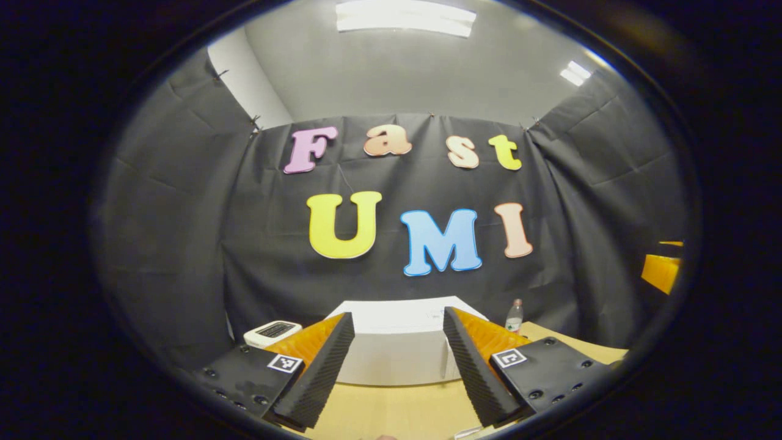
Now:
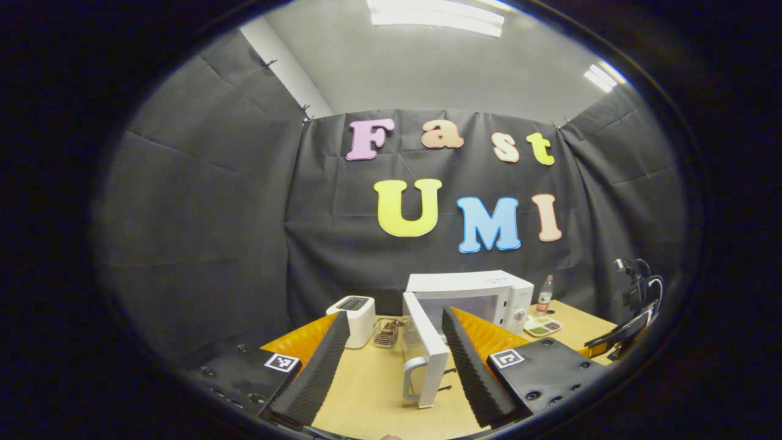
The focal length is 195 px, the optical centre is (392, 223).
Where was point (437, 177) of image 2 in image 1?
[377, 189]
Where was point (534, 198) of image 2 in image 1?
[497, 208]
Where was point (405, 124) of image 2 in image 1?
[350, 131]
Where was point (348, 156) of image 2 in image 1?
[286, 169]
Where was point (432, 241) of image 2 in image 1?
[372, 262]
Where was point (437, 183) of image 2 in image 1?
[377, 196]
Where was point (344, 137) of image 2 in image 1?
[286, 148]
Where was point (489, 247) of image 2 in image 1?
[441, 268]
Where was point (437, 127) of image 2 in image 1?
[383, 133]
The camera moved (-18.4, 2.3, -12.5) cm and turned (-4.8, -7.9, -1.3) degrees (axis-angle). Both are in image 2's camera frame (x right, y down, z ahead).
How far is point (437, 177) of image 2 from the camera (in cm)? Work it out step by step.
In image 1: (377, 189)
Lens distortion: too large to triangulate
Depth by eye ~ 102.1 cm
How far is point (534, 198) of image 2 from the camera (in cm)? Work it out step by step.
In image 1: (497, 208)
Lens distortion: too large to triangulate
Depth by eye ~ 94.1 cm
